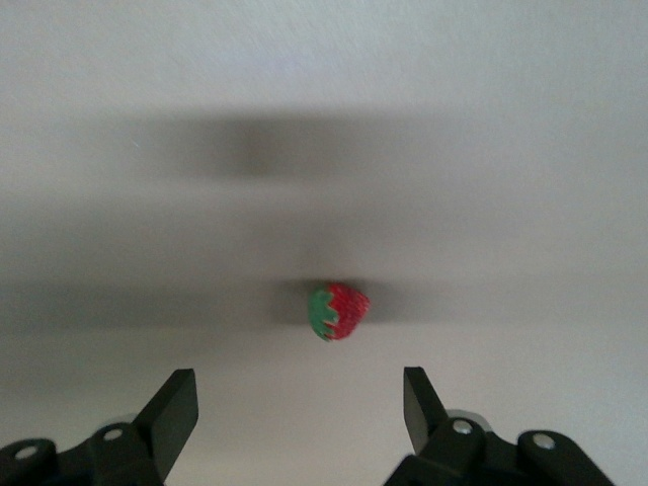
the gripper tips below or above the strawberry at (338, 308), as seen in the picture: Below
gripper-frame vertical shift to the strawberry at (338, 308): Up by 2.1 centimeters
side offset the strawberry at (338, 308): Right by 1.8 centimeters
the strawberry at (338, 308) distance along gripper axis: 4.6 centimeters
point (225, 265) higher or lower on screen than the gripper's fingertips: Higher
